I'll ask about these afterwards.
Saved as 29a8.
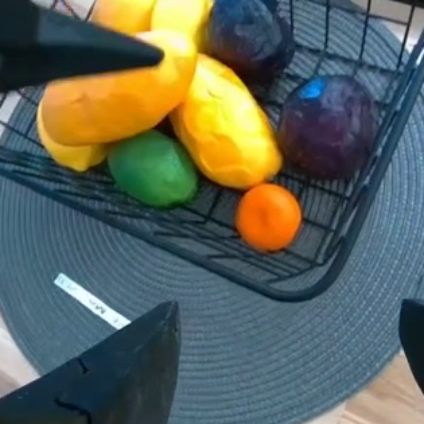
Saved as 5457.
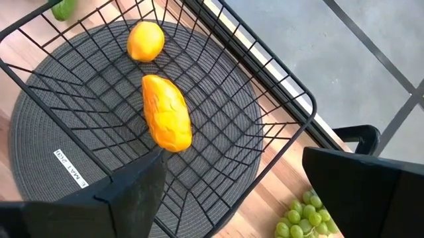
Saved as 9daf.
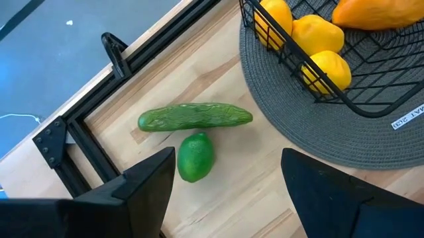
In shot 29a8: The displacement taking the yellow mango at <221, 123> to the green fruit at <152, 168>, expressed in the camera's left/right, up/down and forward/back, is 1.9 in to the left, 1.1 in down and 0.5 in forward.
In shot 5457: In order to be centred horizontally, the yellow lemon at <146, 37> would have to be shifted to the right.
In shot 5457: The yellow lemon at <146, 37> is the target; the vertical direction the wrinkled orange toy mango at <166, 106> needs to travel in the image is up.
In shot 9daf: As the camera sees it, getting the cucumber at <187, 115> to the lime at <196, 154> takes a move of 0.5 in to the right, 2.0 in down and 0.5 in back.
